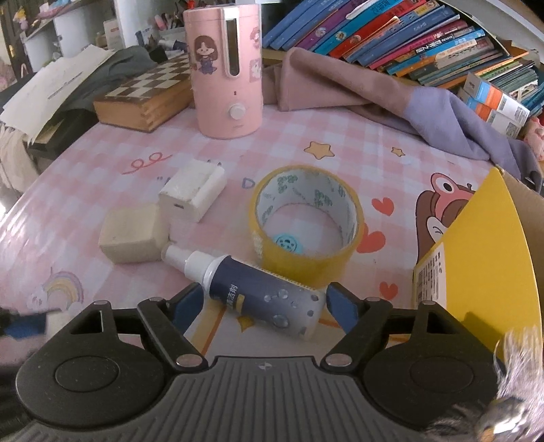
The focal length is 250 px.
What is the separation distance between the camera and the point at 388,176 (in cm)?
25.8

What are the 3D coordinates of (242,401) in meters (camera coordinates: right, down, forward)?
(-0.004, 0.036, 0.043)

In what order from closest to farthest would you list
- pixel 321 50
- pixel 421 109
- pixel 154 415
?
pixel 154 415
pixel 421 109
pixel 321 50

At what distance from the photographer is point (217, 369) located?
0.176 ft

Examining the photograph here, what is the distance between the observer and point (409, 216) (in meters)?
0.22

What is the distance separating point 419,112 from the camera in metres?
0.28

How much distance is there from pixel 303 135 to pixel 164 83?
226mm

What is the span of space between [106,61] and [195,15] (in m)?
0.32

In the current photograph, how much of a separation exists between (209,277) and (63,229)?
0.651 ft

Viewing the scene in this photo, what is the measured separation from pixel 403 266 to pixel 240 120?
232mm

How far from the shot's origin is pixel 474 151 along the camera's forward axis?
28.8 centimetres

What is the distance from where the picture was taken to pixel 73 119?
1.133 ft

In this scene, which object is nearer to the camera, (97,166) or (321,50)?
(97,166)

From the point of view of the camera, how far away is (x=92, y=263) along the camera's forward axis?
19.4 centimetres

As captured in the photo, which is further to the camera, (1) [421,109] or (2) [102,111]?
(2) [102,111]

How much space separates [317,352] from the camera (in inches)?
6.05

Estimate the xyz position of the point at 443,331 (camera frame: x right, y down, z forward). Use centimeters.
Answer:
(6.2, 3.6, 6.5)

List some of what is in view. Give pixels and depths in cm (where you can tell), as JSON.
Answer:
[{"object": "pink humidifier", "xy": [225, 68], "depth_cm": 22.0}, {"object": "yellow cardboard box", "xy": [482, 255]}, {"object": "larger white adapter", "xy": [193, 191], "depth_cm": 20.8}, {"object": "dark blue spray bottle", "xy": [258, 292], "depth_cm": 14.9}, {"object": "yellow tape roll", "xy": [306, 224], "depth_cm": 21.9}, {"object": "wooden chess box", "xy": [142, 99], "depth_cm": 28.7}]
